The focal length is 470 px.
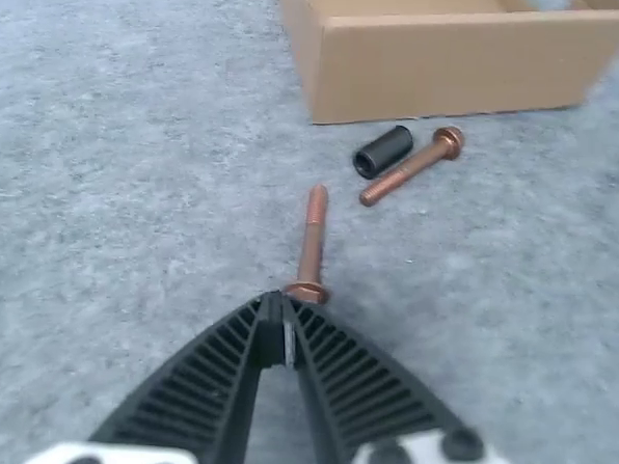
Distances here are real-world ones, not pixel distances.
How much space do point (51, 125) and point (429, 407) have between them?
10.42 inches

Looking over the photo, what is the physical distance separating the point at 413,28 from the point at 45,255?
0.698 ft

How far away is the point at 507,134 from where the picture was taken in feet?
0.978

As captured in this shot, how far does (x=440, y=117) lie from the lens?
301 mm

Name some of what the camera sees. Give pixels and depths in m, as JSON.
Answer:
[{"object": "cardboard box", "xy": [448, 63], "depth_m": 0.264}, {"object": "bolt", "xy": [313, 241], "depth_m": 0.226}, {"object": "loose sleeve", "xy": [382, 151], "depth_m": 0.257}]

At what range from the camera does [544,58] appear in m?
0.274

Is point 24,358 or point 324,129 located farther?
point 324,129

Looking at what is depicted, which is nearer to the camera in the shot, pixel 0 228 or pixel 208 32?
pixel 0 228

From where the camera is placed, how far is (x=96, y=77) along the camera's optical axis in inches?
11.54

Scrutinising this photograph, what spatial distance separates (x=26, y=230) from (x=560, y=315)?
0.854 ft

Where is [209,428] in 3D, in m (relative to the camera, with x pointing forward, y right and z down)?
(0.084, -0.018, 0.035)

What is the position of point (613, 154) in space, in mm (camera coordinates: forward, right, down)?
(297, 192, -49)

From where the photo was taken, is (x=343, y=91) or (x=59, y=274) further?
(x=343, y=91)

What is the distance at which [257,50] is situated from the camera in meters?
0.325

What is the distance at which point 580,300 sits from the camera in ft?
0.765

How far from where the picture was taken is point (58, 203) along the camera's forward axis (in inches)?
9.34

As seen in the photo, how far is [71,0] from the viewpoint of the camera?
33.7 centimetres

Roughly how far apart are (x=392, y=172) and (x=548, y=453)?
0.488 feet
